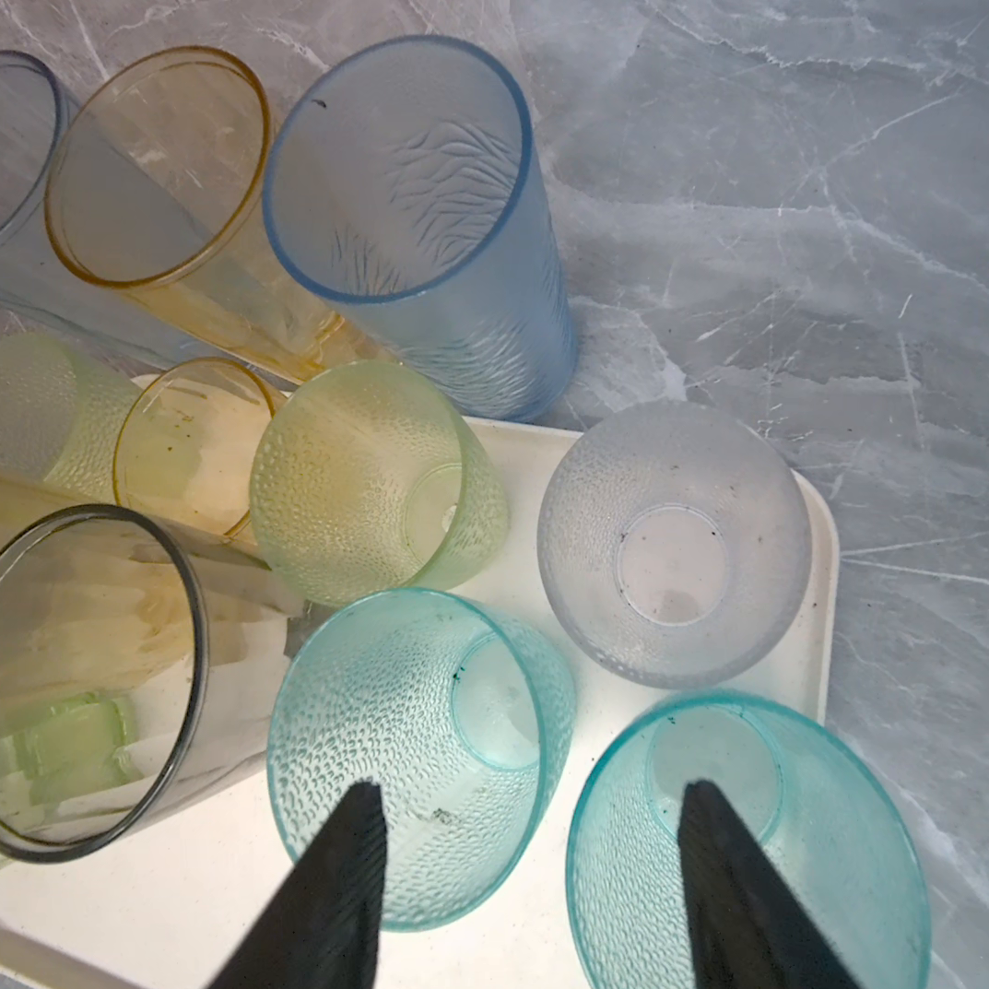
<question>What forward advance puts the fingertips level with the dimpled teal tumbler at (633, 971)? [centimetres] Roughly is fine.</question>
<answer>2 centimetres.</answer>
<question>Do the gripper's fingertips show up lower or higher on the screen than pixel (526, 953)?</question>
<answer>Higher.</answer>
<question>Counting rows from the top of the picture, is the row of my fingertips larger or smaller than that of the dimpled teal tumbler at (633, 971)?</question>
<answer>Smaller.</answer>
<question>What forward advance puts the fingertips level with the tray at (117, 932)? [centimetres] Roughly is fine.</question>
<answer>10 centimetres.</answer>
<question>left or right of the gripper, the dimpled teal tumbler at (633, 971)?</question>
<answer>Right.</answer>
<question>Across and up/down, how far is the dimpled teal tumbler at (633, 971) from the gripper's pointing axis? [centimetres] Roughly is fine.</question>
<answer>Right 2 centimetres, down 8 centimetres.</answer>
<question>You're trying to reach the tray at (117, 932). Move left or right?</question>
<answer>Left.</answer>
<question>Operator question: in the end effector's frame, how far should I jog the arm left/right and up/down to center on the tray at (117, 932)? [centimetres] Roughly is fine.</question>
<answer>Left 19 centimetres, down 22 centimetres.</answer>
